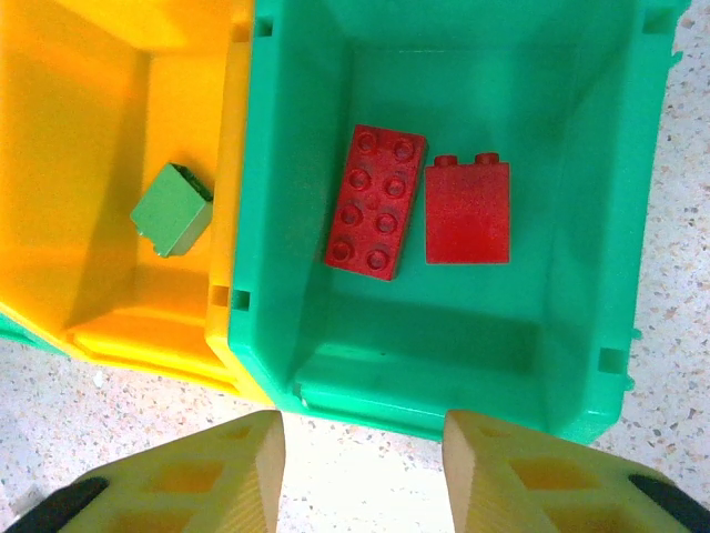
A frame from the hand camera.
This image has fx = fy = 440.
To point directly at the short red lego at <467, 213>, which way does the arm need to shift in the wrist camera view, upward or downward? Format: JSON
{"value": "up"}
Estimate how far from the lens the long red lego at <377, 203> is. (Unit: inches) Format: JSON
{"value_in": 7.4}
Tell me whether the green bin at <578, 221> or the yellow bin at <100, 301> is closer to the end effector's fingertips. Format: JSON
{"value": "green bin"}
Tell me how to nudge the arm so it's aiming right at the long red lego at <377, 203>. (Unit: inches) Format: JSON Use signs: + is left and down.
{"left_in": -0.3, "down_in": -0.6}
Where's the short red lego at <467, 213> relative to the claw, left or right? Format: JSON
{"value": "right"}
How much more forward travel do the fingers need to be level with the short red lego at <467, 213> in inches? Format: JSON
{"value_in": 3.6}
